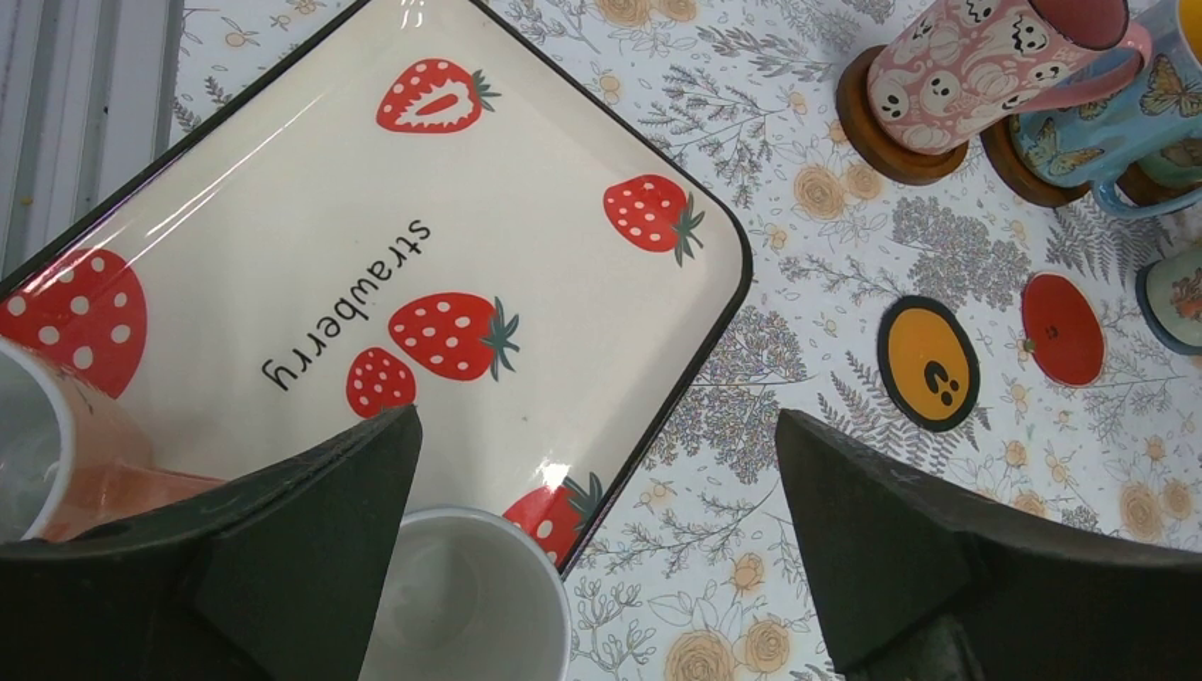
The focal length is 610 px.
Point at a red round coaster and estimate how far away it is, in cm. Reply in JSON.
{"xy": [1066, 344], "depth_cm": 44.9}
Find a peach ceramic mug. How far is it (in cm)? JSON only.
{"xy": [970, 70], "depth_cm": 35.8}
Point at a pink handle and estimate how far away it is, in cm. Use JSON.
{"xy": [1094, 88], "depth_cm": 38.9}
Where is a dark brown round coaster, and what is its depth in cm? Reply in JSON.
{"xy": [916, 169], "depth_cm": 42.9}
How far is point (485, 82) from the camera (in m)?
0.350
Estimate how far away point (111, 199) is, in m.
0.273
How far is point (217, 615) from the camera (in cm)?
7.2
